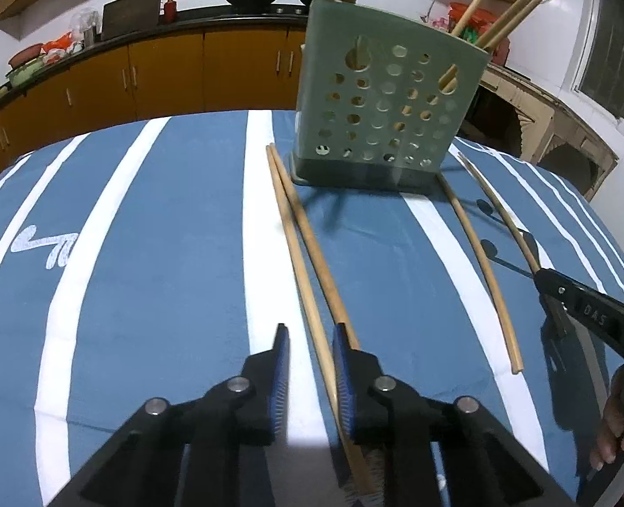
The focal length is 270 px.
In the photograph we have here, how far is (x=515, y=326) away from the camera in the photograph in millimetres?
150

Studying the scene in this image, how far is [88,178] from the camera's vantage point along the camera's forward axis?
0.199m

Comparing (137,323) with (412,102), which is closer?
(137,323)

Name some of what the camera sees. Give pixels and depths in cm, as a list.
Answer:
- tablecloth (157, 242): 15.9 cm

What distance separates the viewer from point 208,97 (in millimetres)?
1134

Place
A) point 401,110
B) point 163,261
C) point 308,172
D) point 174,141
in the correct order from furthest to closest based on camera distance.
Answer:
point 174,141 > point 308,172 > point 401,110 > point 163,261

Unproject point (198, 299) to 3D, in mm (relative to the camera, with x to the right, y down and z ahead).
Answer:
(-61, 25, 137)

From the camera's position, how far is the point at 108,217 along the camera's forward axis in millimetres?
168

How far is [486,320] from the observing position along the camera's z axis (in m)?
0.152

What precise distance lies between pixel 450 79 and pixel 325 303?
18.0cm

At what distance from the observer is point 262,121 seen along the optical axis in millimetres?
295

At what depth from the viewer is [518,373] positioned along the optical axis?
126mm

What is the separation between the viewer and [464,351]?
0.443 feet

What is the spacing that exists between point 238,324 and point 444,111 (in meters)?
0.206

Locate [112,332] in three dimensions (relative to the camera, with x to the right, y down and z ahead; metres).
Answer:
(-0.108, 0.041, 0.114)

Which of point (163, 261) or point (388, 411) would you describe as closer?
point (388, 411)

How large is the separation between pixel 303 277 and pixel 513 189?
0.345 meters

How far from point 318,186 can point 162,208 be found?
0.405ft
